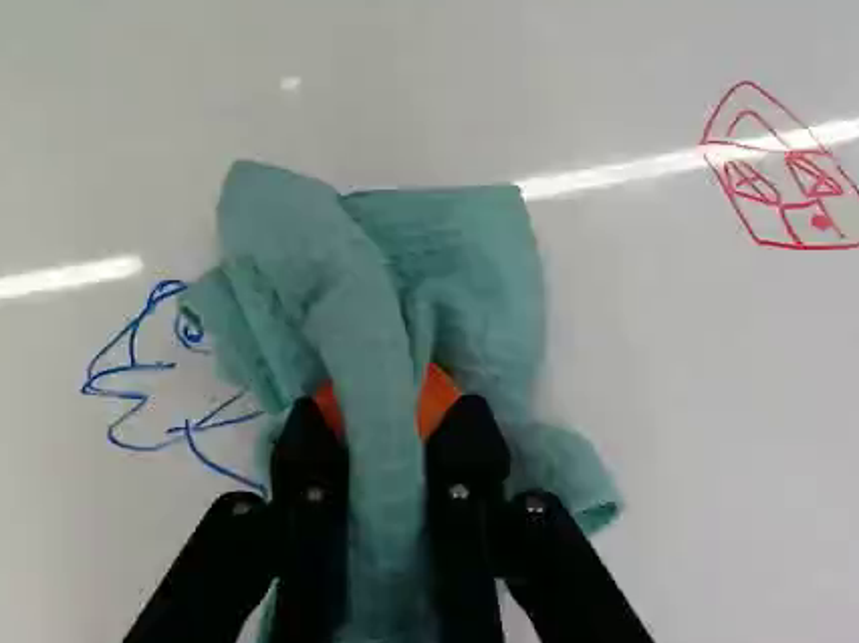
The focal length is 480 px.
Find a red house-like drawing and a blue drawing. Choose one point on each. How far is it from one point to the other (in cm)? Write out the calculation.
Red house-like drawing: pixel (793, 188), depth ≈ 24.0 cm
Blue drawing: pixel (156, 383), depth ≈ 21.6 cm
Gap across the image ≈ 32.4 cm
Depth gap = 24.0 − 21.6 = 2.4 cm
Distance = √(gap across the image² + depth gap²) = √(32.4² + 2.4²) = 32.5 cm
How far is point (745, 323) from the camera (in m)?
0.223
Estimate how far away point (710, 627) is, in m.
0.192
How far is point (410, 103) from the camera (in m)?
0.253
